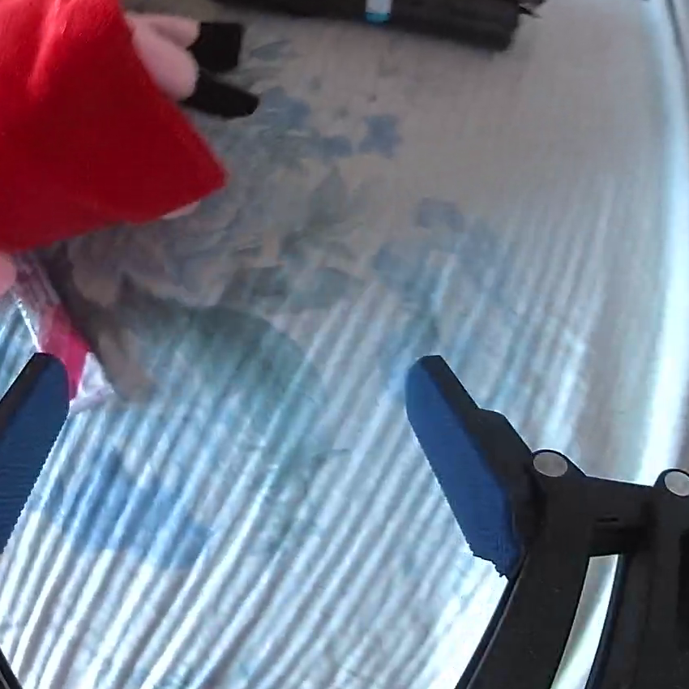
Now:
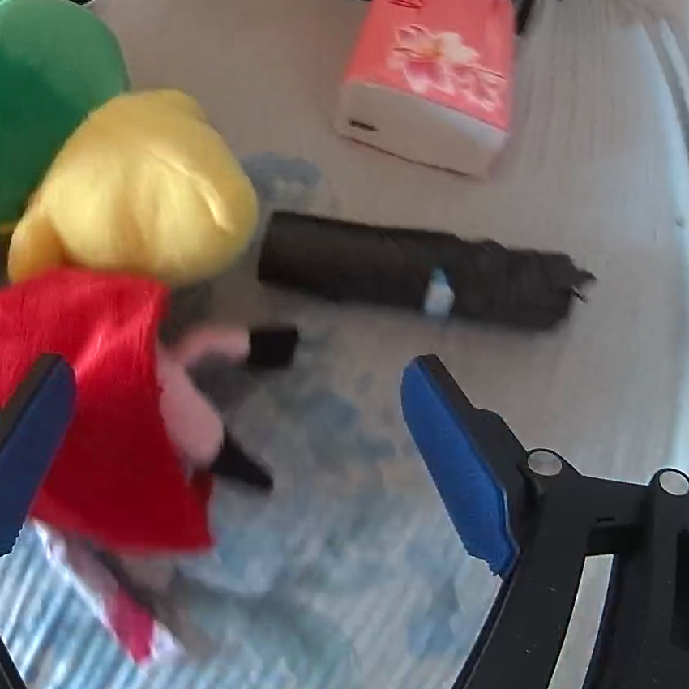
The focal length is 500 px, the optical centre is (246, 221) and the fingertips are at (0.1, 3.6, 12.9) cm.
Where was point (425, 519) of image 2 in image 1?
[395, 225]
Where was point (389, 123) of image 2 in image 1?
out of view
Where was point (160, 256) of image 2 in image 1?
out of view
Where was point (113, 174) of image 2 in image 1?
out of view
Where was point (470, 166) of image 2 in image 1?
out of view
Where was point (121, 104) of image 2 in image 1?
out of view
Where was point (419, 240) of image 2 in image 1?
out of view
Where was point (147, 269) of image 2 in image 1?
out of view
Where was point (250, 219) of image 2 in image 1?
out of view
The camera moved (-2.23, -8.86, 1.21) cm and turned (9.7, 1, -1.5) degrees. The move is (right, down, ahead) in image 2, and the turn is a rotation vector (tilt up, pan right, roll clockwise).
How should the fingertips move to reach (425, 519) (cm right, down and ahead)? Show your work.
Same point in image 1: (395, 225)
Lens distortion: too large to triangulate
Depth ≈ 16.6 cm
Right of the camera ≈ 7.2 cm
Down from the camera ≈ 12.0 cm
Offset = (right, down, depth) - fingertips = (7.2, 12.0, 16.6) - (0.1, 3.6, 12.9) = (7.1, 8.4, 3.7) cm
Between the fingers? no
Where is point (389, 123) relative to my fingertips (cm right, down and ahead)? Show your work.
Same point in image 1: out of view, so can't triangulate
Depth ≈ 22.5 cm
Right of the camera ≈ 6.7 cm
Down from the camera ≈ -4.6 cm
Offset = (right, down, depth) - fingertips = (6.7, -4.6, 22.5) - (0.1, 3.6, 12.9) = (6.6, -8.2, 9.6) cm
Between the fingers? no
